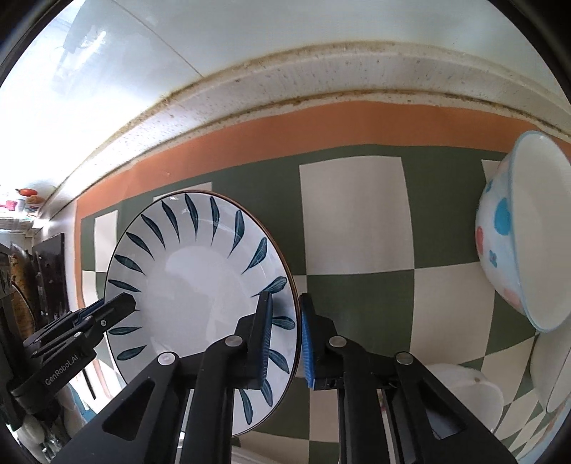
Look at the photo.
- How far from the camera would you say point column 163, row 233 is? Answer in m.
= 0.148
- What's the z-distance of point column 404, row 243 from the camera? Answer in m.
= 0.129
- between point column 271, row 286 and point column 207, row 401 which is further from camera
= point column 271, row 286
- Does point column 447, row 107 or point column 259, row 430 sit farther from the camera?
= point column 259, row 430
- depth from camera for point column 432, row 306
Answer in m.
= 0.122
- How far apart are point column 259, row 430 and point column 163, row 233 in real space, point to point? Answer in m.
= 0.198
